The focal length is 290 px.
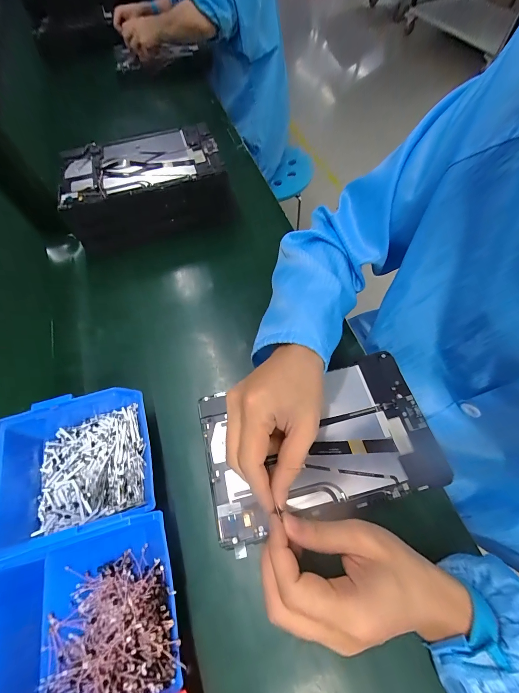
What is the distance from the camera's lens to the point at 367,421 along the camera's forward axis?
32.8cm

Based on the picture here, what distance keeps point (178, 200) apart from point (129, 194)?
0.068 metres

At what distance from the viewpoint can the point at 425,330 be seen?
342mm

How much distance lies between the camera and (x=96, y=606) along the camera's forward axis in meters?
0.258

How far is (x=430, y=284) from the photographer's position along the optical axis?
311 mm

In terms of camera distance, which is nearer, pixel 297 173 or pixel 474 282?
pixel 474 282

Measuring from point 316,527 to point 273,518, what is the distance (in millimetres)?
34

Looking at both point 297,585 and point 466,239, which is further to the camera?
point 466,239

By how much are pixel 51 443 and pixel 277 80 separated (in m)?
0.911

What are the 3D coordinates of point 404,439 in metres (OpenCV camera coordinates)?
(0.158, 0.101, 0.315)

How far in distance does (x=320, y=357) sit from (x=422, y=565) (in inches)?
6.98

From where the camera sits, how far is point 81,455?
0.311 metres

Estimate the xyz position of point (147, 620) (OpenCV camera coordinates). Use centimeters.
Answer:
(-8.9, 21.8, 23.1)

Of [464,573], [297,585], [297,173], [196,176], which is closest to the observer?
[297,585]

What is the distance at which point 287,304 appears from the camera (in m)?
0.300

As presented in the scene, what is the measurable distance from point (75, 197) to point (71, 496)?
0.392 m

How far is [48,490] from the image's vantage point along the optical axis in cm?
30.8

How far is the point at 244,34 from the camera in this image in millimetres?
603

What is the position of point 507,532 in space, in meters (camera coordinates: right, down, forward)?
(0.245, 0.184, 0.287)

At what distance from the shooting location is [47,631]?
10.19 inches

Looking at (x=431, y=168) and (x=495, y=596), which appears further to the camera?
(x=431, y=168)

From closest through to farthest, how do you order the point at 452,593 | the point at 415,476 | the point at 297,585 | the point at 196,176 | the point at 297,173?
the point at 297,585 → the point at 452,593 → the point at 415,476 → the point at 196,176 → the point at 297,173

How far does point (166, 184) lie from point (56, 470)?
390 millimetres
